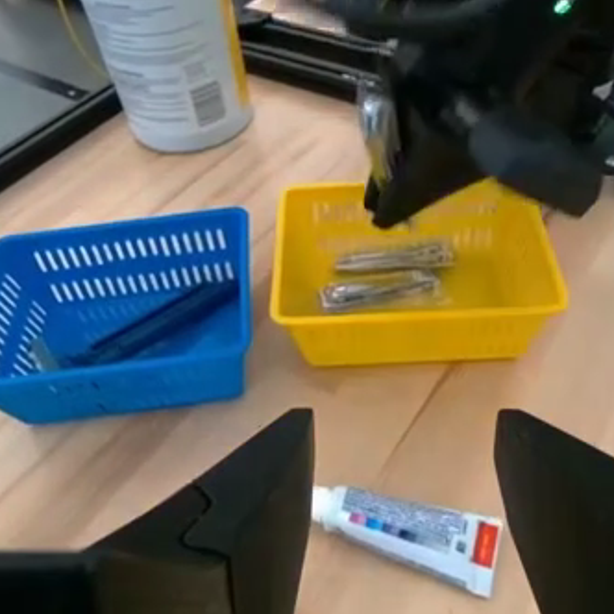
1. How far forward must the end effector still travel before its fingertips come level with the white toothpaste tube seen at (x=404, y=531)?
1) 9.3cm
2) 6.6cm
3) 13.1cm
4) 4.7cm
3)
